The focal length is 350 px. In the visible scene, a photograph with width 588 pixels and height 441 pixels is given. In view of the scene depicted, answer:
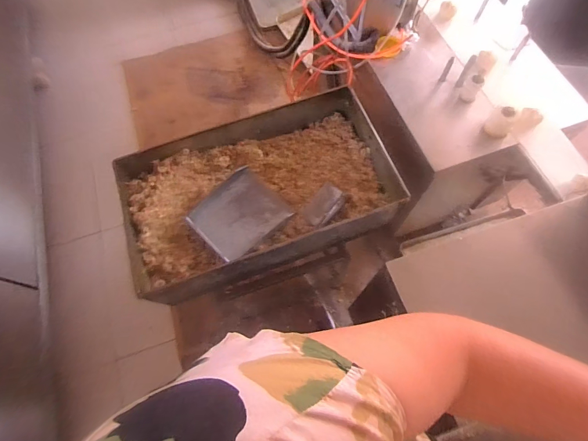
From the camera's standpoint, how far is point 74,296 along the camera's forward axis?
4.993ft

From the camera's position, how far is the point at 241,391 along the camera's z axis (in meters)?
0.182

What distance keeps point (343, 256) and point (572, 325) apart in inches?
25.61

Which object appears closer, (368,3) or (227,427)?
(227,427)

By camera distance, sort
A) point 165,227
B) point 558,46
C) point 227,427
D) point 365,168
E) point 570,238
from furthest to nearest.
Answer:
1. point 558,46
2. point 365,168
3. point 165,227
4. point 570,238
5. point 227,427

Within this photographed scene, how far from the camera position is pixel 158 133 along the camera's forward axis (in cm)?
196.2

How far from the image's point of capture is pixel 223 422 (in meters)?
0.166

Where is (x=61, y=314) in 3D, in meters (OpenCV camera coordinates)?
(-0.974, 0.393, 1.466)

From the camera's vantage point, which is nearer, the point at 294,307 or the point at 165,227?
the point at 165,227

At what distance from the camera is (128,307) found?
5.363ft

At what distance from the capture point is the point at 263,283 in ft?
3.900

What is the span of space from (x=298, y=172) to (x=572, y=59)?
179.2 cm

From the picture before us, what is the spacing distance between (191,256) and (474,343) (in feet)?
2.796

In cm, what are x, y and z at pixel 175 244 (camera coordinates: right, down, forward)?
(-34.4, 6.9, 101.1)

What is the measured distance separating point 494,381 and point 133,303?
1.683 meters

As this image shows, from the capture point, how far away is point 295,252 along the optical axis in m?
1.068

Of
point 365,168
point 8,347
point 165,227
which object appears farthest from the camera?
point 8,347

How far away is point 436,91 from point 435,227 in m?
0.739

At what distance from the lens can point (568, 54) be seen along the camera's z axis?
186.6 cm

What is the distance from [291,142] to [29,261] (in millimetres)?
1209

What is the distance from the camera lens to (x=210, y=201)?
3.410 ft

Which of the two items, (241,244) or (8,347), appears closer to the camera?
(241,244)

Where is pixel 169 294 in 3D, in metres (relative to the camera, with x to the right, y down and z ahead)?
(-0.330, 0.196, 0.925)
